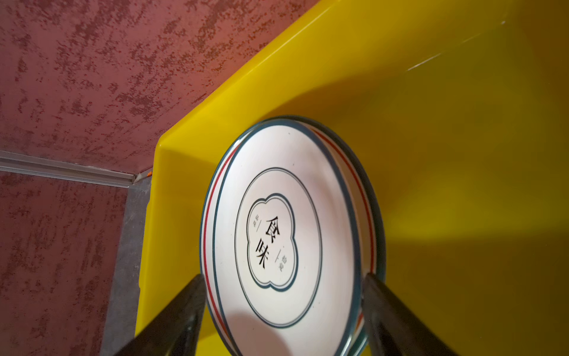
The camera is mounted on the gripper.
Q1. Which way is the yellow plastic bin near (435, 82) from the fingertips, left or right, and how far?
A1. Right 12.5cm.

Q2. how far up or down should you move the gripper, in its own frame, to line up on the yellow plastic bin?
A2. Up 7.8cm.

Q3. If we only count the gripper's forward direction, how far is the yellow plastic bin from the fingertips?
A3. Roughly 11.5cm.

